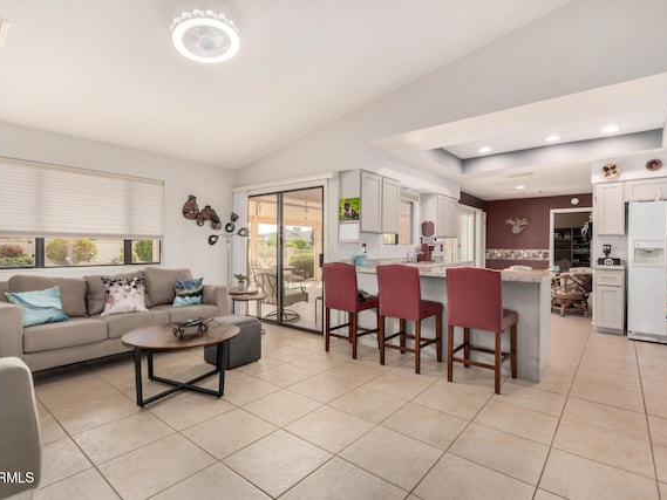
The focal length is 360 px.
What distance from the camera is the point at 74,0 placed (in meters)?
2.43

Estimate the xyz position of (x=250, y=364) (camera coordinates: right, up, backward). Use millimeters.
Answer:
(-872, -1200, -3704)

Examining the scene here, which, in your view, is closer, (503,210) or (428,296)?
(428,296)

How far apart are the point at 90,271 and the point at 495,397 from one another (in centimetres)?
479

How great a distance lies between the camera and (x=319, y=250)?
5075 millimetres

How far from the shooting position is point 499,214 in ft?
30.8

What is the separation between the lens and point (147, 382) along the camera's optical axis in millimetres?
3177

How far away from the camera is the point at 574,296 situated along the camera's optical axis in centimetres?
651

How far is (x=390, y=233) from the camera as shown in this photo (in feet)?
17.8

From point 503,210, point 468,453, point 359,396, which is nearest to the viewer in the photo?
point 468,453

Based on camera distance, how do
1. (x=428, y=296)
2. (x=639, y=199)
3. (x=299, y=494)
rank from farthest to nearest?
1. (x=639, y=199)
2. (x=428, y=296)
3. (x=299, y=494)

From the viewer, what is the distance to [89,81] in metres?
3.29

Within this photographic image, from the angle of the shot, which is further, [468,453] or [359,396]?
[359,396]

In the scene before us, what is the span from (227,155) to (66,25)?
9.47 ft

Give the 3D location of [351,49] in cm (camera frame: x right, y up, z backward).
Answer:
(16, 187, -333)

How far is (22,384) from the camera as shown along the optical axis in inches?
64.8

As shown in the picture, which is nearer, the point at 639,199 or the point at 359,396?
the point at 359,396

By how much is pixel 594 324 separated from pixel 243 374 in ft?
16.6

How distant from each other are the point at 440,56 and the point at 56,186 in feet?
15.1

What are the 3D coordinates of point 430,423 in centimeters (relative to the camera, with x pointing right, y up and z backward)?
(68, -121, -250)

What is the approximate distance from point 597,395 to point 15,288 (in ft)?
17.7

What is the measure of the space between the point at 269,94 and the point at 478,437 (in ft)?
12.2

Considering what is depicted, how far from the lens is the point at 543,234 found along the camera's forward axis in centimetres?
880
